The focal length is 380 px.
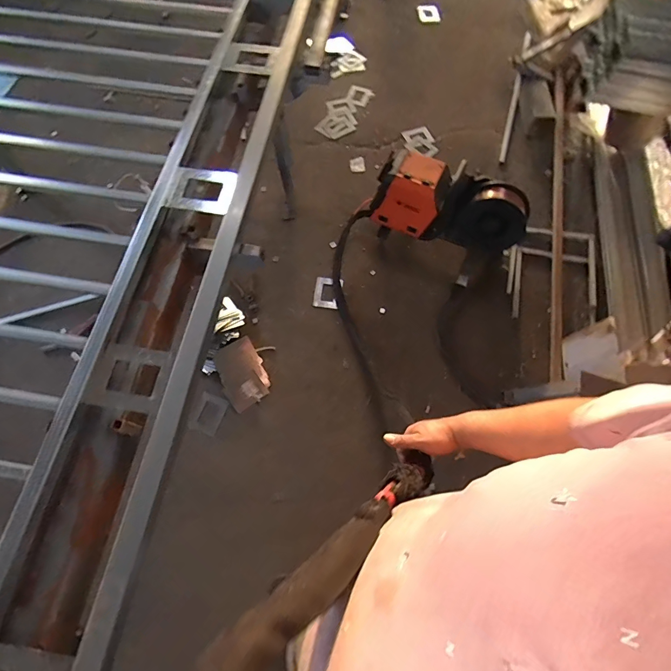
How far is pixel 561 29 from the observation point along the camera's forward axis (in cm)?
212.8

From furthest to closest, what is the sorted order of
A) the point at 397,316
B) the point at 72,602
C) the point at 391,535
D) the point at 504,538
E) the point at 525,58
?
the point at 525,58
the point at 397,316
the point at 72,602
the point at 391,535
the point at 504,538

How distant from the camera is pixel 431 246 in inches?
65.25

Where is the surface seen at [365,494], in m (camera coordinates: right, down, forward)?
(0.108, 0.572, 1.376)

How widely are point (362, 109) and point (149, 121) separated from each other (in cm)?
141.9

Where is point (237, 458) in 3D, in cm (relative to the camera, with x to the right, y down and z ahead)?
(-37.2, 46.7, 145.2)

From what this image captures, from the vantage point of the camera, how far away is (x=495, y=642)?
214 mm

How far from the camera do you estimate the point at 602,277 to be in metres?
1.628

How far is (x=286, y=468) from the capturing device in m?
1.449

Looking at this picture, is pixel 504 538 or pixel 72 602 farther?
pixel 72 602

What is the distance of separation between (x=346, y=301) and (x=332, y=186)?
63.4cm

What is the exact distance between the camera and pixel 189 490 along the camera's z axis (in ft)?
4.547

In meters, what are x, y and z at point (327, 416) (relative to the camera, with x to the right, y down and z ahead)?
(-0.032, 0.313, 1.474)

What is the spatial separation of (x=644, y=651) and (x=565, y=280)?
174.7cm

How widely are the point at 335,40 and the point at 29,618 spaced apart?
2.770 metres

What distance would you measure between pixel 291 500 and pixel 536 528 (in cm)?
129.4

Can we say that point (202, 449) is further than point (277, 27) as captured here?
Yes

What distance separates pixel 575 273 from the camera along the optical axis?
1.670 m

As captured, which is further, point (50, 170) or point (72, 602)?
point (50, 170)

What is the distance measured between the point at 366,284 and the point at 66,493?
1.273m

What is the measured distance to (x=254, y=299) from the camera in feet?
5.376

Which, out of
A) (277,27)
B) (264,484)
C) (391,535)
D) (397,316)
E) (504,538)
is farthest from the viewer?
(397,316)

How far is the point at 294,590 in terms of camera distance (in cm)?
33.6
